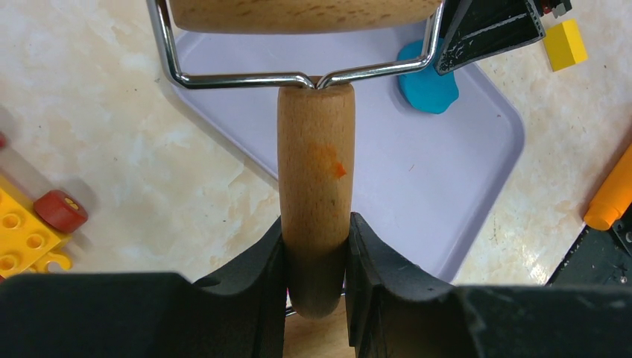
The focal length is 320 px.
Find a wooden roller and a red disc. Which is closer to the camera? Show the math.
Wooden roller: at (317, 111), depth ~ 8.8 cm
Red disc: at (59, 210), depth ~ 18.8 cm
Compare the depths: 8.8 < 18.8
Closer to the camera: wooden roller
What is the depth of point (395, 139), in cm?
29.9
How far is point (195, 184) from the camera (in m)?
0.239
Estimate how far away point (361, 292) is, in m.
0.090
